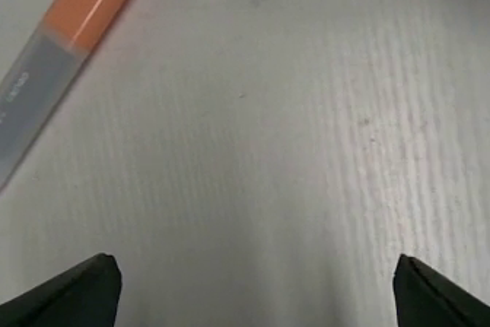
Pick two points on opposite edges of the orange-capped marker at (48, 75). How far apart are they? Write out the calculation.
Real span ~ 2.3 cm
Edge pixels: (20, 56), (67, 87)
Span in the image = sqrt((67 - 20)**2 + (87 - 56)**2) = 56 px
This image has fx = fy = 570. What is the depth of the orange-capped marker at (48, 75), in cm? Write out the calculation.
Distance from the camera = focal length * real span / span in the image = 570 * 2.3 / 56 = 23.4 cm
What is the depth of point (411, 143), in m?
0.241
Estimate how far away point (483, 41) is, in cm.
24.1
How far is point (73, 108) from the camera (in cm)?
25.0
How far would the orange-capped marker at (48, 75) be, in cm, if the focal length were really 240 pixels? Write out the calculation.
Distance from the camera = focal length * real span / span in the image = 240 * 2.3 / 56 = 9.9 cm
